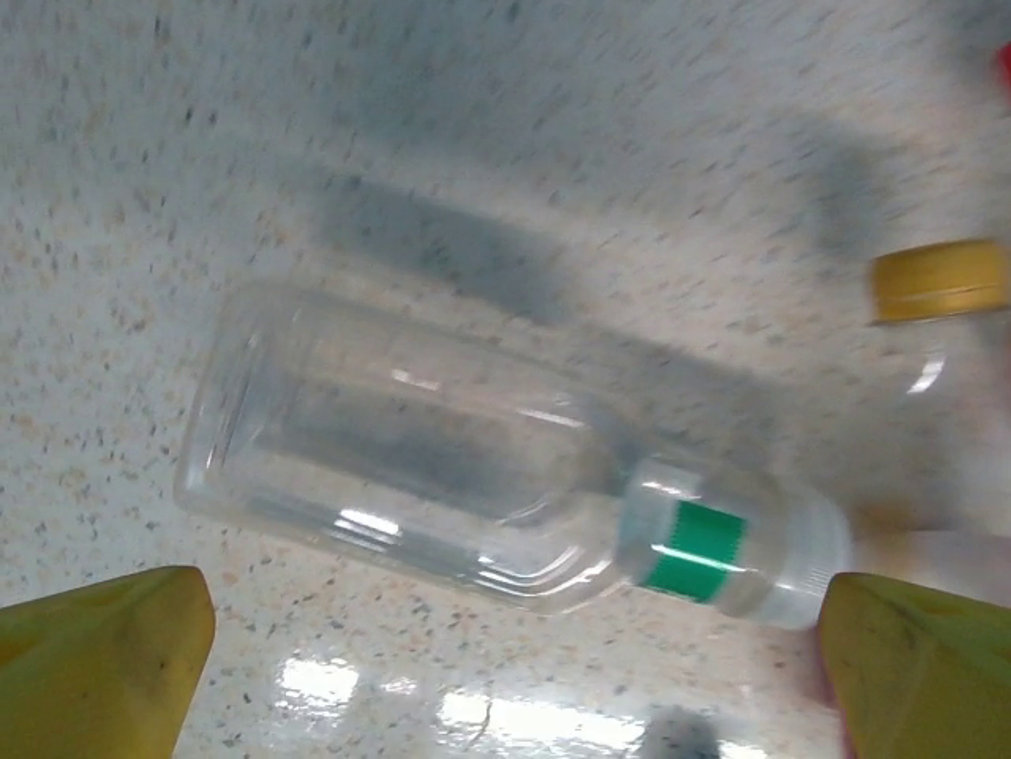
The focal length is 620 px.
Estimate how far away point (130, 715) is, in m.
0.076
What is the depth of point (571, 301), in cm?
19.1
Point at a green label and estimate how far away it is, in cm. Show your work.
Position in the image: (692, 568)
Edge pixels: (684, 594), (708, 507)
Apparent span = sqrt((708 - 684)^2 + (594 - 507)^2) = 90 px
Real span ≈ 2.3 cm
Distance from the camera = focal length * real span / apparent span = 620 * 2.3 / 90 = 15.8 cm
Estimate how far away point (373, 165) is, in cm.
18.4
